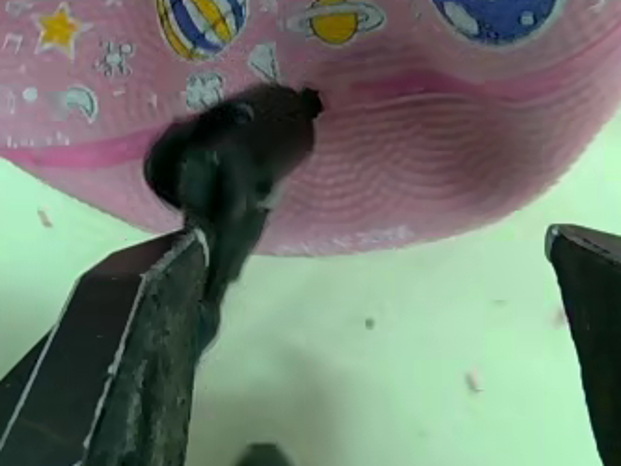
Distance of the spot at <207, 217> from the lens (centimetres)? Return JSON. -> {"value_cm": 12.4}
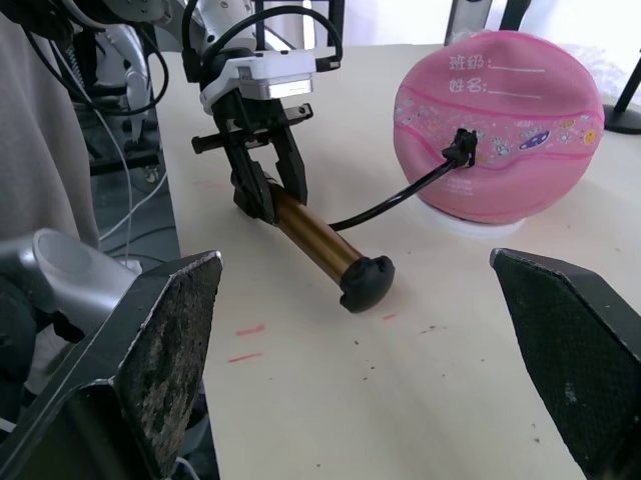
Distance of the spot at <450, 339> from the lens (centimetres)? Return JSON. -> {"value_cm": 27.8}
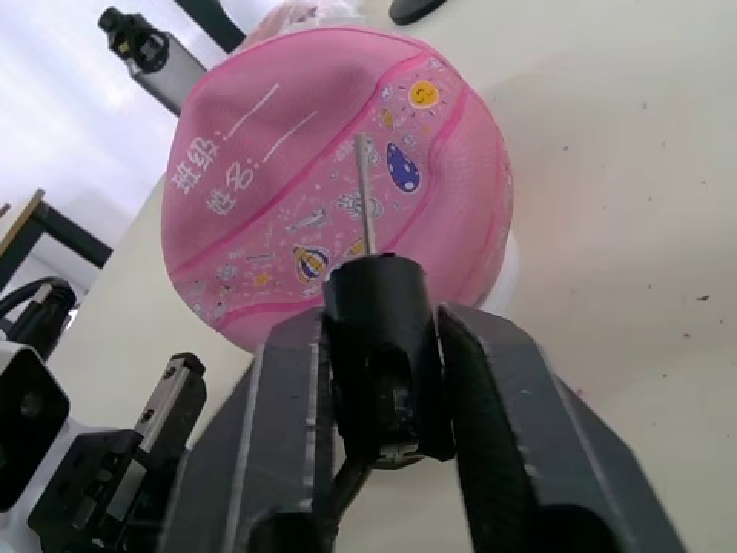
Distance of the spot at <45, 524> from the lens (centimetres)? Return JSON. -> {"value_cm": 18.4}
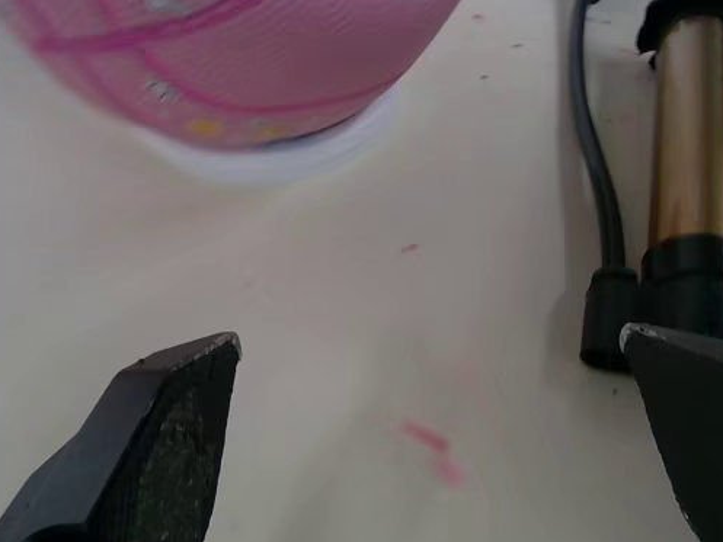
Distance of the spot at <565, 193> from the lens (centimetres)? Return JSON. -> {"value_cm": 22.8}
